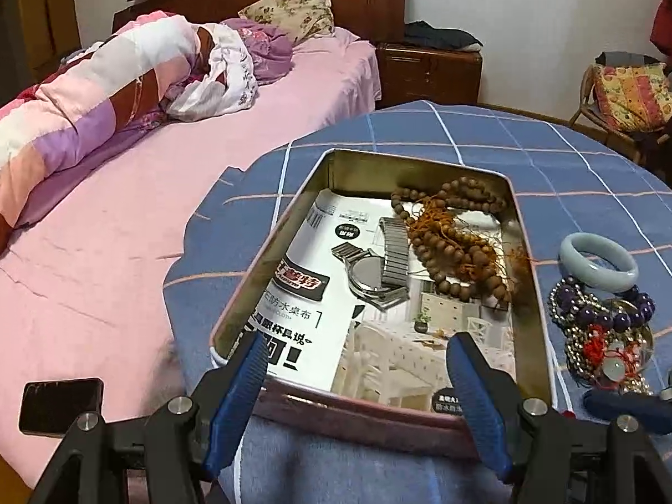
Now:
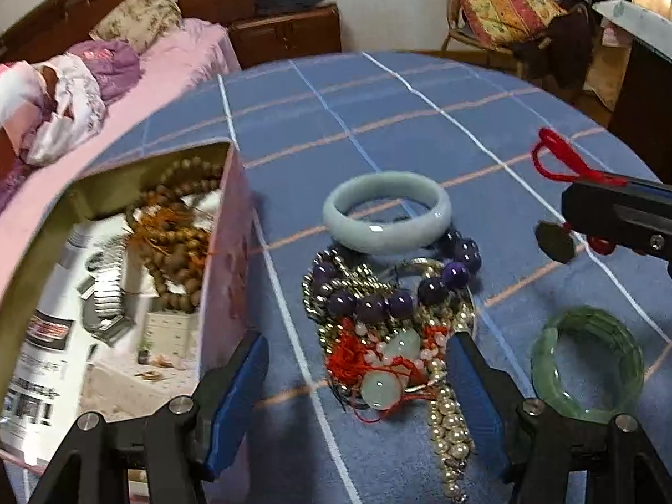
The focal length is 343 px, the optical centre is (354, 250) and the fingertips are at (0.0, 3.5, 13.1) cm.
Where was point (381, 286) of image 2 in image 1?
[605, 310]
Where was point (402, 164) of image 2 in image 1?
[594, 230]
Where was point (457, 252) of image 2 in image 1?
[641, 300]
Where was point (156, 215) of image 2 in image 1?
[442, 214]
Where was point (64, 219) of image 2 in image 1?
[317, 182]
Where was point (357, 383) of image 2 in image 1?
[600, 364]
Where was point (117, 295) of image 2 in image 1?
[401, 268]
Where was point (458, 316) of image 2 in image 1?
[642, 340]
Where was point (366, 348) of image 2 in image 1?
[603, 345]
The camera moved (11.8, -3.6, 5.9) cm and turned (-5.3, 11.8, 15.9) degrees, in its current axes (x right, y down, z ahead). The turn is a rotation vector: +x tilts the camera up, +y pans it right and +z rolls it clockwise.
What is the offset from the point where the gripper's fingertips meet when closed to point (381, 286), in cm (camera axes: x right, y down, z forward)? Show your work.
Same point in image 1: (605, 310)
Lens distortion: too large to triangulate
Depth ≈ 15.6 cm
Right of the camera = (x − centre x) × depth ÷ focal length = (381 − 354) × 15.6 ÷ 343 = 1.2 cm
Down from the camera = (y − centre y) × depth ÷ focal length = (286 − 250) × 15.6 ÷ 343 = 1.6 cm
From the fingertips = (right, down, depth) − fingertips = (1.2, 1.6, 15.6) − (0.0, 3.5, 13.1) = (1.2, -1.9, 2.5) cm
Would the fingertips close on that exact spot? no
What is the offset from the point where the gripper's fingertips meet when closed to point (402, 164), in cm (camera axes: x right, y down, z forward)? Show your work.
Same point in image 1: (594, 230)
Lens distortion: too large to triangulate
Depth ≈ 24.2 cm
Right of the camera ≈ 3.5 cm
Down from the camera ≈ -6.2 cm
From the fingertips = (right, down, depth) − fingertips = (3.5, -6.2, 24.2) − (0.0, 3.5, 13.1) = (3.5, -9.7, 11.1) cm
Would the fingertips close on that exact spot? no
